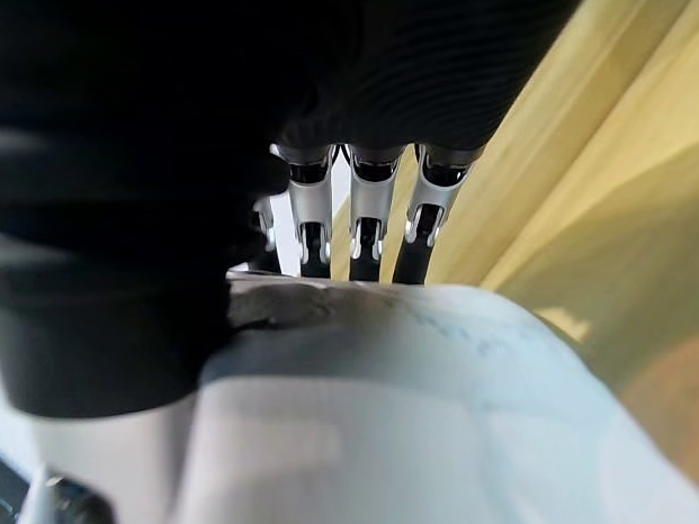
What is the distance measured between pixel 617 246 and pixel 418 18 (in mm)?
78

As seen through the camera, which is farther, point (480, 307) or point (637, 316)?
point (480, 307)

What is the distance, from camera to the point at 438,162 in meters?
0.093

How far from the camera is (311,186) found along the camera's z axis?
0.349ft

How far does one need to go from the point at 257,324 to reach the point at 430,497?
0.142 feet

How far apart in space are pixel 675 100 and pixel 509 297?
7.1cm

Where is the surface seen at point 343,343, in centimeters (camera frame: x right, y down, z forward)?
(-0.1, 1.6, 6.5)

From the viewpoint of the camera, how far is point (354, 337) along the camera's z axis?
0.067m

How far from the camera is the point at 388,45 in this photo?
48 millimetres

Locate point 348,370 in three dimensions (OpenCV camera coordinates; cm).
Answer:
(0.0, 1.9, 6.0)

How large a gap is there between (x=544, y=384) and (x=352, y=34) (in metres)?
0.061

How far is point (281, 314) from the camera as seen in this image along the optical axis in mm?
72

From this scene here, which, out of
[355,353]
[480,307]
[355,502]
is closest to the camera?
[355,502]

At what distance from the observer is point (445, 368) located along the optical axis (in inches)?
2.46

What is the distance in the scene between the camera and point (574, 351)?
6.9 cm

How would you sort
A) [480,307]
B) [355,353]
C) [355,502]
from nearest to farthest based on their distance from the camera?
[355,502]
[355,353]
[480,307]

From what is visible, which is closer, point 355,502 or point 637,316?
point 355,502

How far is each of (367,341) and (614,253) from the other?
6.9 cm

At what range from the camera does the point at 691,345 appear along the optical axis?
0.144 ft

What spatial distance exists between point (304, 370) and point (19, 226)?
4.5cm

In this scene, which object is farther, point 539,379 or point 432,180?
point 432,180

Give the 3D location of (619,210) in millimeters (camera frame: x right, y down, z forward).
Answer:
(72, -14, 93)

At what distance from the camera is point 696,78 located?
3.64 inches
